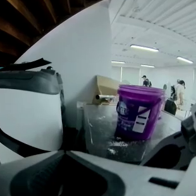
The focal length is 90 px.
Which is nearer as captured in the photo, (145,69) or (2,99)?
(2,99)

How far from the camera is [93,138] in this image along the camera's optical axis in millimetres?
286

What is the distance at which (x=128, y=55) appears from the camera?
460.1 cm

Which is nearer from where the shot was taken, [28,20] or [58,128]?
[58,128]

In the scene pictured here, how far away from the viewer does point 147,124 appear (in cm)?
29.5

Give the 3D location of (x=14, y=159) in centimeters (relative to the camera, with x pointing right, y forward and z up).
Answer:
(-32.8, 24.7, -26.3)

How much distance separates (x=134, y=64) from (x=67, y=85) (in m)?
4.865

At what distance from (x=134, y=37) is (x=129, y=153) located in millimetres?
3880

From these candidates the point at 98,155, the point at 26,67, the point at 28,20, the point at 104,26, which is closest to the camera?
the point at 98,155

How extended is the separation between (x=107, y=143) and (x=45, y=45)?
1.610m

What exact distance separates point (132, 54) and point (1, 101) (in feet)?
16.967

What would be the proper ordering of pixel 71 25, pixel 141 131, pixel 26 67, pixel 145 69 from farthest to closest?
pixel 145 69, pixel 71 25, pixel 26 67, pixel 141 131

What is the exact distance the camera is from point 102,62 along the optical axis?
158.2 centimetres

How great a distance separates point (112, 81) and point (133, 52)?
3.538 m

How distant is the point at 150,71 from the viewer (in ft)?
18.912

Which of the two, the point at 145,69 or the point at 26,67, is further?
the point at 145,69

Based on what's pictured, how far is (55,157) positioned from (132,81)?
240.16 inches

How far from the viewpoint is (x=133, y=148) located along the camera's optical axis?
0.258 meters

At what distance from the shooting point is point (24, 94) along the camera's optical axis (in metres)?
0.263

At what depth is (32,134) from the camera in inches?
11.67

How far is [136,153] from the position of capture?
0.788 feet

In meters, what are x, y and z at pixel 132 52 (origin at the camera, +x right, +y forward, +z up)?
(1.654, 4.351, 2.030)

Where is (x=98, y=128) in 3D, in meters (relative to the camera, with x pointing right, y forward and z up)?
(0.007, 0.357, -0.112)
